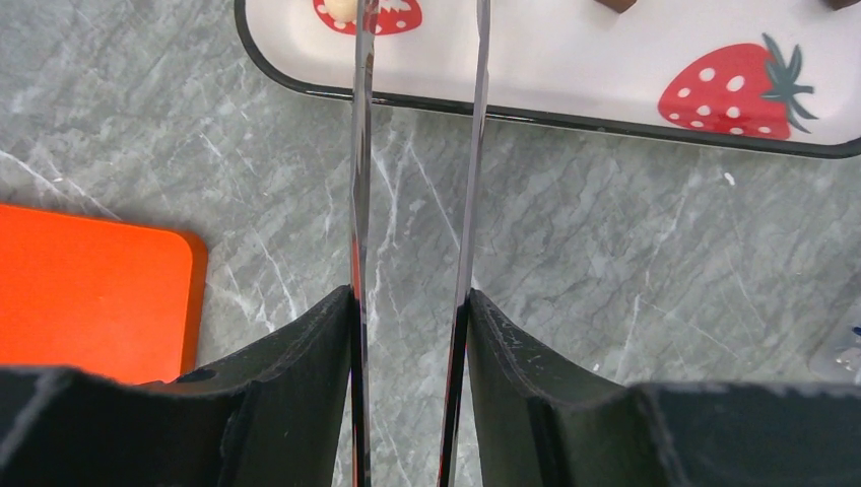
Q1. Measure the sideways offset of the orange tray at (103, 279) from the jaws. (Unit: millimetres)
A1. Left by 175 mm

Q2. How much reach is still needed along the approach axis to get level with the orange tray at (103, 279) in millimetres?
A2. 54 mm

